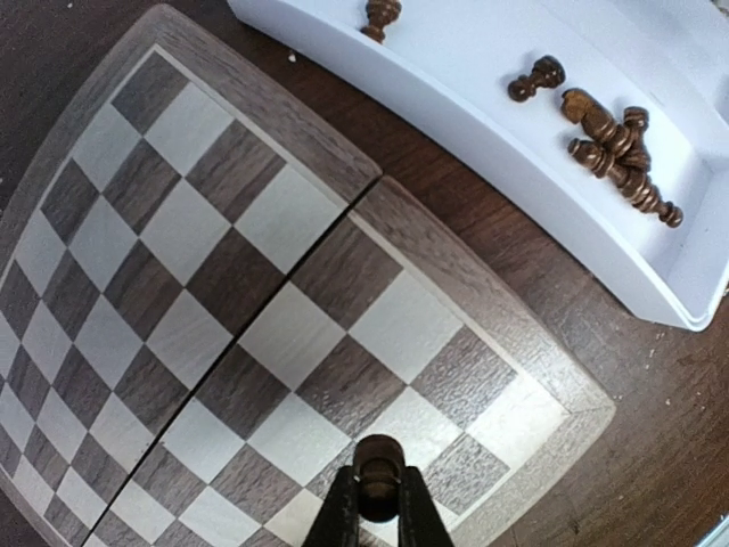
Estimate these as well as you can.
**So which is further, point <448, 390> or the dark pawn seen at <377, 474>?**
Point <448, 390>

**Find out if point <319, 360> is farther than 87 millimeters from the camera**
Yes

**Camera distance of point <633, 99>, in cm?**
Roughly 15.3 centimeters

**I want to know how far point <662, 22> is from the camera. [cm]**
Roughly 14.5 centimeters

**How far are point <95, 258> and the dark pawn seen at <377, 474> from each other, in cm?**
Roughly 14.2 centimeters

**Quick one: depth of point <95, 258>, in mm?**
Roughly 134 millimeters

